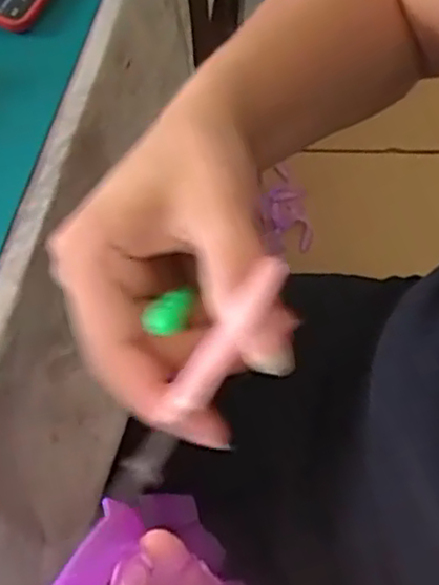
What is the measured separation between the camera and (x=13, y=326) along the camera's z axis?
38.3cm

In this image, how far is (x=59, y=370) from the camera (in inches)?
20.99

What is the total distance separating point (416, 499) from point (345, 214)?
0.679 metres

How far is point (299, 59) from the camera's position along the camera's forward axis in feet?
1.177

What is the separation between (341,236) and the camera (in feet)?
3.332

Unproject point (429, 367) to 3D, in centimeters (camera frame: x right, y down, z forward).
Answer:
(10.3, 3.3, 38.5)

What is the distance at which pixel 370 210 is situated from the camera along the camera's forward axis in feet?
3.306

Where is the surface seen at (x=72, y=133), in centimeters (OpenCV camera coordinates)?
(-8.9, -9.6, 42.3)

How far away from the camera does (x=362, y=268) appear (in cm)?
102.1

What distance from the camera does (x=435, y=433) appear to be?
36.8 centimetres

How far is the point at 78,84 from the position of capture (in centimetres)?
43.6

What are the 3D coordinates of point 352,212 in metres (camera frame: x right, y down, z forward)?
(0.180, -0.114, 1.007)

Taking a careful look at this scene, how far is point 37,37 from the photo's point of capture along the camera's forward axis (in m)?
0.451
